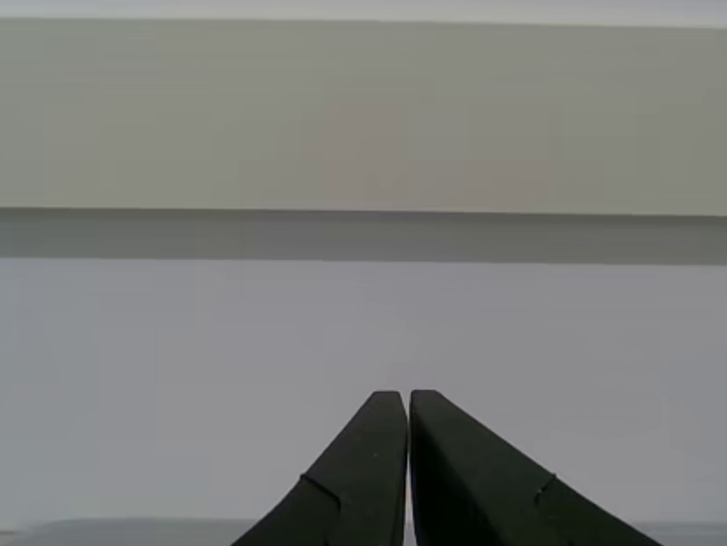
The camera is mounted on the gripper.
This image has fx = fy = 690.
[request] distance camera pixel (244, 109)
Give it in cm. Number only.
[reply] 43.2
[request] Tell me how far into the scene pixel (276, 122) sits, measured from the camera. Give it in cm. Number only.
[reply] 43.5
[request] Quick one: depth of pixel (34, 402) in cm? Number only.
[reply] 53.7
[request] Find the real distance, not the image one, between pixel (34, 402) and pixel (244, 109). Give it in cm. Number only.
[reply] 29.9
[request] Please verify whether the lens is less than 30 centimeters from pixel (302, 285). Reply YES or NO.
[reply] NO
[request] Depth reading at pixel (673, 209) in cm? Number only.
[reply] 46.5
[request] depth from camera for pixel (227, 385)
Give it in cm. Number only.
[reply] 53.9
